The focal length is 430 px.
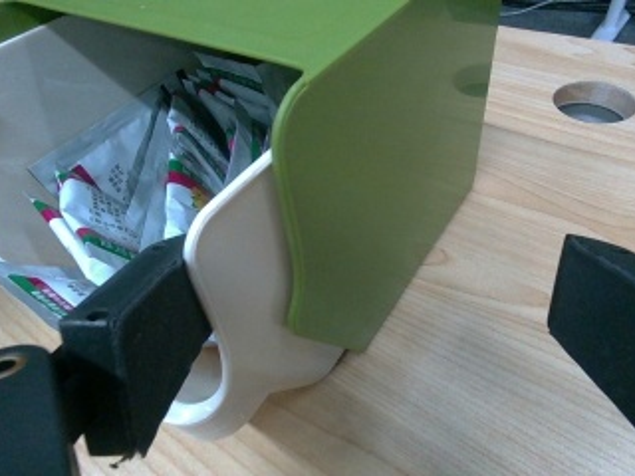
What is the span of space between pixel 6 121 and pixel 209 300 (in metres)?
0.14

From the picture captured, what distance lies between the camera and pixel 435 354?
18.0cm

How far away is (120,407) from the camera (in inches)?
2.55

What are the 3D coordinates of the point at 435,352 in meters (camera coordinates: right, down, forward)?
(0.050, 0.048, 0.180)

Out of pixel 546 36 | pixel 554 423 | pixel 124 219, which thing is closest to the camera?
pixel 554 423

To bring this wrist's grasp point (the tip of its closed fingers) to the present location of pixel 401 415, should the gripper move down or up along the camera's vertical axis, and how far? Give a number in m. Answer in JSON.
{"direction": "down", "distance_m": 0.062}

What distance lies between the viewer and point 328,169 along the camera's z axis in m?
0.11

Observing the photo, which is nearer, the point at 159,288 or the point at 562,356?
the point at 159,288

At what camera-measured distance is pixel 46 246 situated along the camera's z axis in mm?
182

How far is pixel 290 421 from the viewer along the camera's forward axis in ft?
0.56

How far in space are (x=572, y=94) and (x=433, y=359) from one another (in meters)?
0.23

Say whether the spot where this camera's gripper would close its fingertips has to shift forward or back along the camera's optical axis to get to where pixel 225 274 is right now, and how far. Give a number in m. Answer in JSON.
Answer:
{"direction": "back", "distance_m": 0.026}

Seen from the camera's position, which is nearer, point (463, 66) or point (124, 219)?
point (463, 66)

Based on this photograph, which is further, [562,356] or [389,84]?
[562,356]

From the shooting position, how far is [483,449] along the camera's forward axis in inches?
6.02

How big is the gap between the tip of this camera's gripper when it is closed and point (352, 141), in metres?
0.03

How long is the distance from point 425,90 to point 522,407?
0.402ft

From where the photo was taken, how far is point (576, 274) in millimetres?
85

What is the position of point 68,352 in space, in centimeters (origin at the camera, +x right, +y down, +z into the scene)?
(-3.6, 1.6, 6.3)

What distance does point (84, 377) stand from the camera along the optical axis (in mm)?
64

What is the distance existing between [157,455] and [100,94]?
0.15m

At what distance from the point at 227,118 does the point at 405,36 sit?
0.10 meters

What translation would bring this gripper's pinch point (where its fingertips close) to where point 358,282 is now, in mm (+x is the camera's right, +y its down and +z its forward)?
(0, 9, 38)

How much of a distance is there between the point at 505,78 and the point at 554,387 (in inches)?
9.16

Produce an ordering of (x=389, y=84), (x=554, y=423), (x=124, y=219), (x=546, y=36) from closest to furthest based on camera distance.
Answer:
(x=389, y=84), (x=554, y=423), (x=124, y=219), (x=546, y=36)

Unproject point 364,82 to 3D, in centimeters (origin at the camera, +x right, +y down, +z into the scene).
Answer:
(1.2, -3.8, 10.5)

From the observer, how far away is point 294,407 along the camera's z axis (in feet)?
0.57
